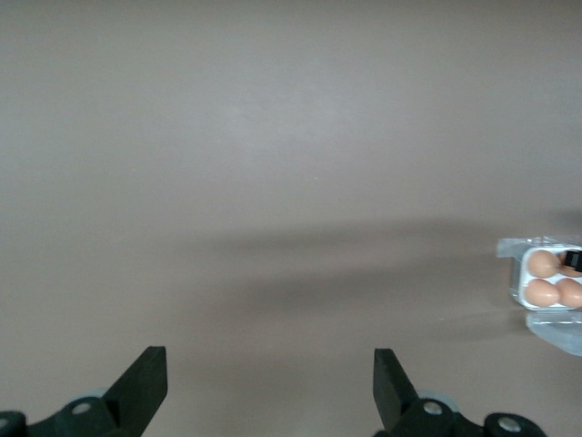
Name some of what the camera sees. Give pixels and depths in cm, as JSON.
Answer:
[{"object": "box", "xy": [550, 282], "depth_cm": 53.6}]

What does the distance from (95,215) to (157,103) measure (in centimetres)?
19.6

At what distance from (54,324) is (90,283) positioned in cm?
9.4

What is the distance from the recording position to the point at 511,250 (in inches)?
21.99

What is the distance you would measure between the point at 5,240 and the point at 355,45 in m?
0.609

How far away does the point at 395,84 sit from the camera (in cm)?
51.9

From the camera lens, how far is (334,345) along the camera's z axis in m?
0.576

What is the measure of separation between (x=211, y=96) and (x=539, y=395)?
0.727m

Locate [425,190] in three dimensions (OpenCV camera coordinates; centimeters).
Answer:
(20.3, -4.9, 54.3)

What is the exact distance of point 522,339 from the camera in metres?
0.581

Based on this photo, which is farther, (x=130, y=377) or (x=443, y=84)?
(x=443, y=84)

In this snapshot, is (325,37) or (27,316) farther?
(27,316)

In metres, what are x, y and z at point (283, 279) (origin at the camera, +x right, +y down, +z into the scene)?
(-0.017, 0.091, 0.559)

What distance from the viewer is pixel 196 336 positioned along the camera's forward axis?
0.570 m

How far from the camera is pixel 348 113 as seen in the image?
1.719 ft

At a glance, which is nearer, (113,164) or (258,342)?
(113,164)

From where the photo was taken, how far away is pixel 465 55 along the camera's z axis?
51.5 centimetres

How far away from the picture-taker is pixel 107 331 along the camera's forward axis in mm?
566
